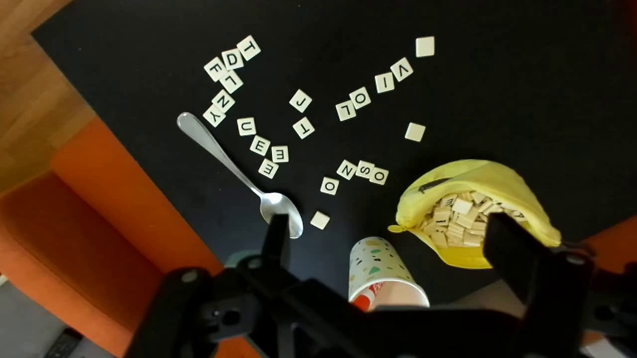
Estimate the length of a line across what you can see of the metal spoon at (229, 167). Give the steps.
Actual size ≈ 19.5 cm
Edge pixels: (176, 121), (302, 232)
Size in the image = √((302 − 176)² + (232 − 121)²) = 168 px
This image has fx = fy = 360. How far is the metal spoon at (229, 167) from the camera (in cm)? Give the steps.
Distance from the camera = focal length × actual size / size in the image = 360 × 19.5 / 168 = 41.8 cm
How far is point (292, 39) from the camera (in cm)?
38.6
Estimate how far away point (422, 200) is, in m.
0.40
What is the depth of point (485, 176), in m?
0.40
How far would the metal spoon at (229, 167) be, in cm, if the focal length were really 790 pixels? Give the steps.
Distance from the camera = focal length × actual size / size in the image = 790 × 19.5 / 168 = 91.7 cm
